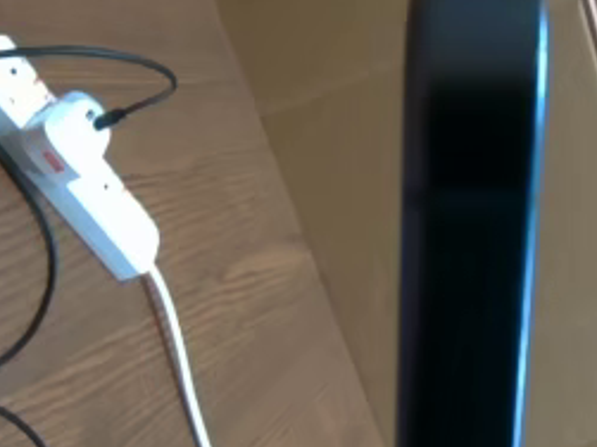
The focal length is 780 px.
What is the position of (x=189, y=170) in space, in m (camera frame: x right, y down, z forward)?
(-0.110, -0.053, 0.839)

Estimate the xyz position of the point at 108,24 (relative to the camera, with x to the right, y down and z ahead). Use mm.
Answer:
(-177, -186, 789)

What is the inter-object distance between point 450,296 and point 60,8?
0.732 meters

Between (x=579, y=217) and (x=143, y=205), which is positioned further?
(x=579, y=217)

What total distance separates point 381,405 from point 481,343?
41.33 inches

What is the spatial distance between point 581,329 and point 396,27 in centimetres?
45.1

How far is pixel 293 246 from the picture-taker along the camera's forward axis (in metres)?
1.019

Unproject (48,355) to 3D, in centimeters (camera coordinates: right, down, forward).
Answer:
(-17.5, 9.5, 57.0)

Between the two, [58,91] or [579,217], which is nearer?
[58,91]

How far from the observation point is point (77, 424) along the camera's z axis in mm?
569

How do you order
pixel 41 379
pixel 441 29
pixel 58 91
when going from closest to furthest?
pixel 441 29, pixel 41 379, pixel 58 91

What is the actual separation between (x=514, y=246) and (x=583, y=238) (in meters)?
0.950

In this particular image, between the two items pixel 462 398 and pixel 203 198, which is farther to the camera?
pixel 203 198

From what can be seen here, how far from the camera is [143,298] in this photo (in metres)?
0.689

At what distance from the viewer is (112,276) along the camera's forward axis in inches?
26.11

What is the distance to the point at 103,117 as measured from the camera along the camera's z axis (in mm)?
609

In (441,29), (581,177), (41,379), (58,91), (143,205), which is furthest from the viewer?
(581,177)

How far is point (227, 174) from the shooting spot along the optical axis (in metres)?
0.916

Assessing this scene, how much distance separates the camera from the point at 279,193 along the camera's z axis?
103.6cm

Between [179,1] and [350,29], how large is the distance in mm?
210

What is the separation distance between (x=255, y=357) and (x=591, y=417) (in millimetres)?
475

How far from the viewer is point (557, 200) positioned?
94.6cm

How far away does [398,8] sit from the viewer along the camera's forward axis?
3.204 feet
